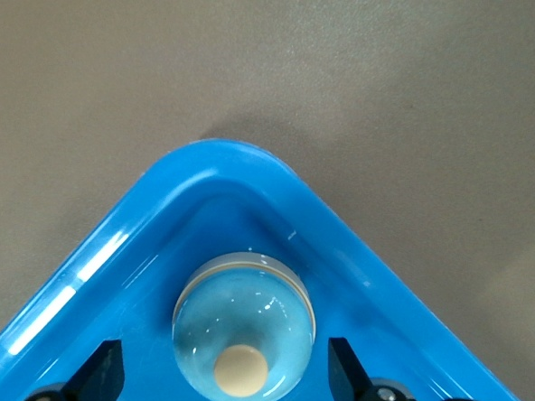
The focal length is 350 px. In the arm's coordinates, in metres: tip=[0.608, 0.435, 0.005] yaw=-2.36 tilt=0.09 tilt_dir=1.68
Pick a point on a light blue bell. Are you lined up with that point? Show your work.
Light blue bell: pixel (244, 347)
Going straight down, the gripper lands at: (224, 345)
Offset right in the image ≈ 0.012 m
Offset up in the image ≈ 0.021 m
Image right, in the arm's axes = (cos(yaw), sin(yaw)) = (cos(-2.36), sin(-2.36)) = (-0.710, -0.704)
Image up, in the arm's axes = (-sin(yaw), cos(yaw)) = (0.704, -0.710)
Move = offset right × image right + offset up × image up = 0.012 × (-0.710, -0.704) + 0.021 × (0.704, -0.710) = (0.006, -0.023) m
New position = tip + move = (0.608, 0.435) + (0.006, -0.023) = (0.614, 0.412) m
Length of the move = √(0.006² + (-0.023)²) = 0.024 m
Lined up (within 0.02 m)? 0.024 ≥ 0.02, so no
